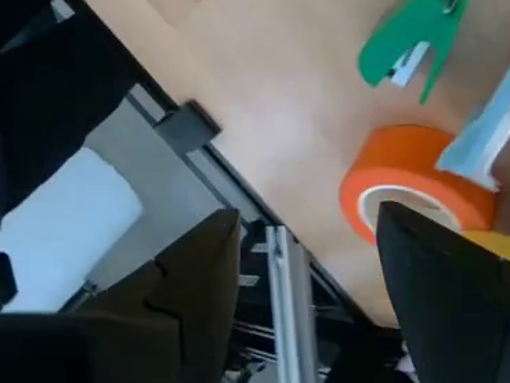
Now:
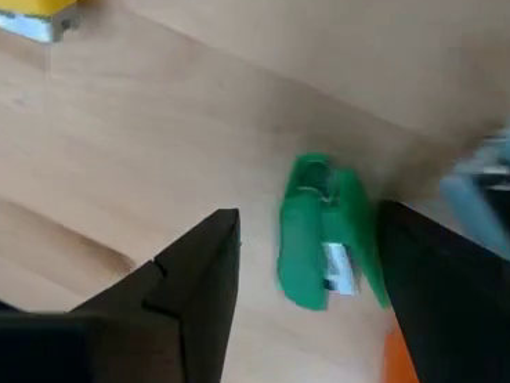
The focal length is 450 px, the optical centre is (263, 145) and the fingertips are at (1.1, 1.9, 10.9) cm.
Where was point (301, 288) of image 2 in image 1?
[374, 68]
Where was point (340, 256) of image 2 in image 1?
[418, 53]
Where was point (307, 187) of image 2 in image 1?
out of view
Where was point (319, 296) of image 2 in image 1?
[379, 78]
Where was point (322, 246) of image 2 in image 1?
[419, 41]
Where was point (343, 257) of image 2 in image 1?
[419, 55]
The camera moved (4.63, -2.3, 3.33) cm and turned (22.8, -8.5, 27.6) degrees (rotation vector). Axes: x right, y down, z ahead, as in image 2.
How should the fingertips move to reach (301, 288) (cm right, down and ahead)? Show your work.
In image 1: (374, 68)
Lens distortion: small
Corrected for the turn = (374, 68) rotated by (-22.8, 8.5, -27.6) degrees = (437, 182)
Parallax in x = 437 − 301 = 136 px
Pixels from centre = 437 − 263 = 174 px
Depth = (focal length × move right − pixels from centre × move ahead) ÷ parallax = (450 × 4.63 − 174 × 3.33) ÷ 136 = (2083.5 − 579.42) ÷ 136 = 1504.08 ÷ 136 = 11.1 cm
Right of the camera = (x − centre x) × depth ÷ focal length = (301 − 263) × 11.1 ÷ 450 = 0.9 cm
Down from the camera = (y − centre y) × depth ÷ focal length = (288 − 145) × 11.1 ÷ 450 = 3.5 cm
From the fingertips = (right, down, depth) − fingertips = (0.9, 3.5, 11.1) − (1.1, 1.9, 10.9) = (-0.2, 1.6, 0.2) cm
Between the fingers? maybe
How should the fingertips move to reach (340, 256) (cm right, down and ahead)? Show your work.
In image 1: (418, 53)
Lens distortion: small
Corrected for the turn = (418, 53) rotated by (-22.8, 8.5, -27.6) degrees = (468, 148)
Parallax in x = 468 − 340 = 128 px
Pixels from centre = 468 − 263 = 205 px
Depth = (focal length × move right − pixels from centre × move ahead) ÷ parallax = (450 × 4.63 − 205 × 3.33) ÷ 128 = (2083.5 − 682.65) ÷ 128 = 1400.85 ÷ 128 = 10.9 cm
Right of the camera = (x − centre x) × depth ÷ focal length = (340 − 263) × 10.9 ÷ 450 = 1.9 cm
Down from the camera = (y − centre y) × depth ÷ focal length = (256 − 145) × 10.9 ÷ 450 = 2.7 cm
From the fingertips = (right, down, depth) − fingertips = (1.9, 2.7, 10.9) − (1.1, 1.9, 10.9) = (0.8, 0.8, 0.0) cm
Between the fingers? yes
